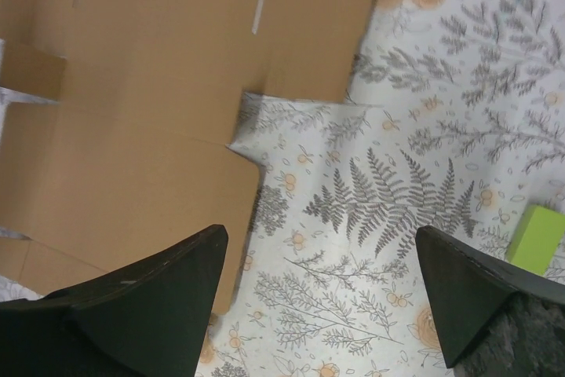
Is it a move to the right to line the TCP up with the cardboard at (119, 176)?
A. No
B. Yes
A.
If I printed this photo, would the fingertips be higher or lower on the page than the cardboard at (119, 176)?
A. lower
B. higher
A.
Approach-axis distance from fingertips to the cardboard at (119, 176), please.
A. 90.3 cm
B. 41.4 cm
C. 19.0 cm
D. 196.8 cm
C.
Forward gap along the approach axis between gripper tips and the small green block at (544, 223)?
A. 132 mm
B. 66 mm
B.
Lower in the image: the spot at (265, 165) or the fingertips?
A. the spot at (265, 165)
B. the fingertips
B.
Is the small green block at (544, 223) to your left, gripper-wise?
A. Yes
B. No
B.
